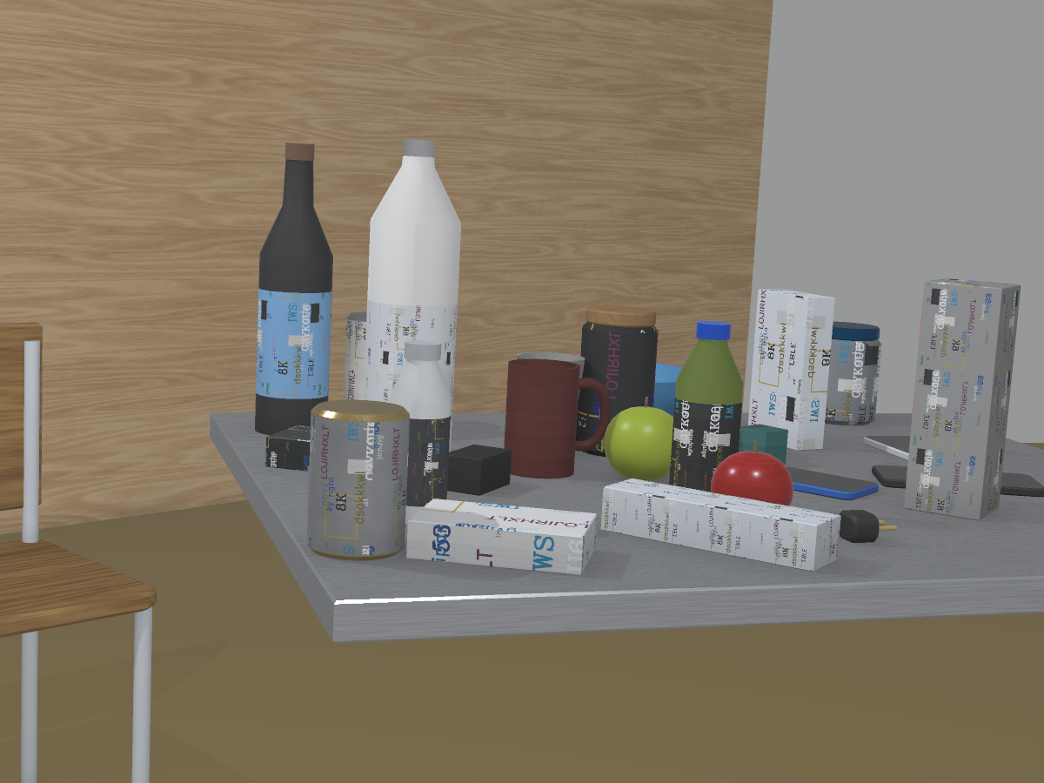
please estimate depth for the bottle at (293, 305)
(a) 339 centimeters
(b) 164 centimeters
(b)
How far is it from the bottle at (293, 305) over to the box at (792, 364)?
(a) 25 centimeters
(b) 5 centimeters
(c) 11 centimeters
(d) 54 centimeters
(d)
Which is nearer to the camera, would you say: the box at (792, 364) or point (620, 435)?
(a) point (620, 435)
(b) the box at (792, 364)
(a)
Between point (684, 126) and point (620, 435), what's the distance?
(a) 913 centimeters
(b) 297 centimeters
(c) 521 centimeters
(c)
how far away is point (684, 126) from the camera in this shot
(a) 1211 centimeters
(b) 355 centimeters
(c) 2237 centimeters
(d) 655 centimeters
(d)
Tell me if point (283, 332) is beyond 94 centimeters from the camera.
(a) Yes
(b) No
(a)
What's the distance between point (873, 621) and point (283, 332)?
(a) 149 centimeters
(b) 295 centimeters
(b)
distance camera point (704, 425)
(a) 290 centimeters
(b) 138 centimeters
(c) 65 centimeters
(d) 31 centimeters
(b)
